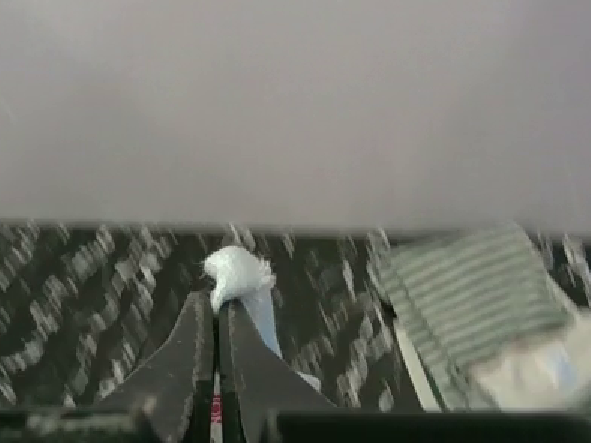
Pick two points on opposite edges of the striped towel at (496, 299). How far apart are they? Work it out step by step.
Physical size ≈ 18.6 cm
Edge pixels: (412, 343), (547, 273)
Size in pixels = √((547 − 412)² + (343 − 273)²) = 152 px
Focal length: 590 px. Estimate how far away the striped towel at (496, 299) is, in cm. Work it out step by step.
Distance from the camera = focal length × physical size ÷ size in pixels = 590 × 18.6 ÷ 152 = 72.2 cm
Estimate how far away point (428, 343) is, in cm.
70.9
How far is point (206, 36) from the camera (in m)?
0.699
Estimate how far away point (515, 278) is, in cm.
71.9
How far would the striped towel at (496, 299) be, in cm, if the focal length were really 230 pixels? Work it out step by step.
Distance from the camera = focal length × physical size ÷ size in pixels = 230 × 18.6 ÷ 152 = 28.1 cm
